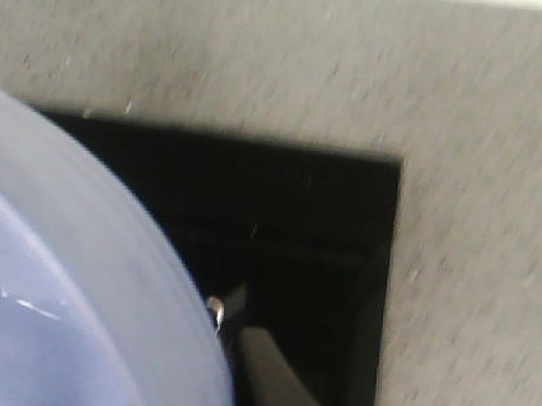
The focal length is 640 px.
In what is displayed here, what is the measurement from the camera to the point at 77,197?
0.083 m

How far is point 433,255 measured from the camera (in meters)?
0.349

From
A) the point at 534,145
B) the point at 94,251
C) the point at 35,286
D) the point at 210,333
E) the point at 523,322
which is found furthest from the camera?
the point at 534,145

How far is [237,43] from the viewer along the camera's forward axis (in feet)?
1.263

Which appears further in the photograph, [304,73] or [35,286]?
[304,73]

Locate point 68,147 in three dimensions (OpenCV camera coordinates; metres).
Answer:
(-0.031, -0.008, 0.095)

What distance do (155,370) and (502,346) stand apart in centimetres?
29.3

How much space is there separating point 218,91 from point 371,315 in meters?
0.155

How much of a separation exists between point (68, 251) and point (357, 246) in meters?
0.282

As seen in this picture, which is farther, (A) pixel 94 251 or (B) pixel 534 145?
(B) pixel 534 145

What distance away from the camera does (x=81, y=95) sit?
377mm

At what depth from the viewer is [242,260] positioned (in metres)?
0.341

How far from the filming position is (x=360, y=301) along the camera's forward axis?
337 millimetres

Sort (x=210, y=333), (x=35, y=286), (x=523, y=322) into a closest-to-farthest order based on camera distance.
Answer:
(x=210, y=333), (x=35, y=286), (x=523, y=322)

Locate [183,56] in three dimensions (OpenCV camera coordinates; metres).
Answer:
(-0.053, -0.089, 0.383)

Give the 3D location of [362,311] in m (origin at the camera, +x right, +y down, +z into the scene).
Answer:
(0.047, 0.056, 0.335)

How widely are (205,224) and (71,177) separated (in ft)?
0.854

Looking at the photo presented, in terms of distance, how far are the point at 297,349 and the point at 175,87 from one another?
0.549 ft

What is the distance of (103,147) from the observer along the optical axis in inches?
14.22

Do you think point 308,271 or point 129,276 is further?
point 308,271

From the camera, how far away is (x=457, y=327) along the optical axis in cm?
33.7

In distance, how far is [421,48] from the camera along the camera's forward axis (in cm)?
38.3
